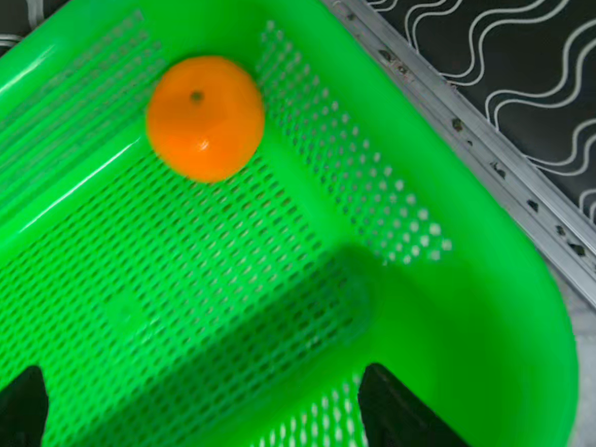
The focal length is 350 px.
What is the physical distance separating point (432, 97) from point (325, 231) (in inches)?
5.22

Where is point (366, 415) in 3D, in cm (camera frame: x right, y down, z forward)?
(1.7, 5.0, 11.0)

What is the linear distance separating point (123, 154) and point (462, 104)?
10.07 inches

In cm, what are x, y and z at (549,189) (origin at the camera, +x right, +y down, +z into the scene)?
(16.2, -2.4, 28.6)

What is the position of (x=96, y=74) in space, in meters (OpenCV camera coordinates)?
(-0.124, -0.087, 0.185)

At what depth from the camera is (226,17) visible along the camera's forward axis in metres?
0.186

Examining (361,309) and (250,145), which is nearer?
(250,145)

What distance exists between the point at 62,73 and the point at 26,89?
0.022 m

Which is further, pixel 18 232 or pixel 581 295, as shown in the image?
pixel 581 295

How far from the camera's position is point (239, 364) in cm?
23.3

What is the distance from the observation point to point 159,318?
9.11 inches

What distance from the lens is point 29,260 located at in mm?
226

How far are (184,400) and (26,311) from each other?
0.133m

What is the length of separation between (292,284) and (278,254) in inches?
0.80

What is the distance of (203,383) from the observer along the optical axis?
0.230 meters

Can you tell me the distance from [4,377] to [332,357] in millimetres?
235

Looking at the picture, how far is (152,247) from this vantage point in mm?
236

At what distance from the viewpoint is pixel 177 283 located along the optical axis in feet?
0.772

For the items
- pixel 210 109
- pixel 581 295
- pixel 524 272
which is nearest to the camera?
pixel 524 272

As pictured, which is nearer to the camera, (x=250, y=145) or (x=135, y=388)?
(x=250, y=145)

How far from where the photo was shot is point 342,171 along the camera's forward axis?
205 millimetres

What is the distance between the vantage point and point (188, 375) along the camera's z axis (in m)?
0.230

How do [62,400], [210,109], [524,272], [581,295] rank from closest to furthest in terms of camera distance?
[524,272] < [210,109] < [62,400] < [581,295]
